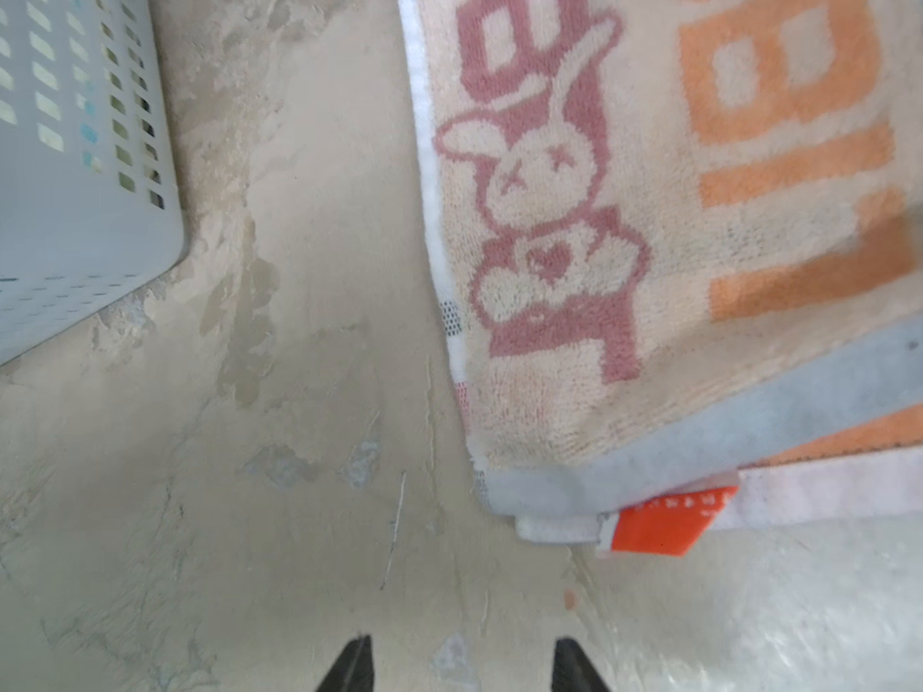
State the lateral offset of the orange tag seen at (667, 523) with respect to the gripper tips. right by 50mm
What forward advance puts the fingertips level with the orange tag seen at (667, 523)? around 18mm
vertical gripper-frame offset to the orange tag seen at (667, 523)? up by 7mm
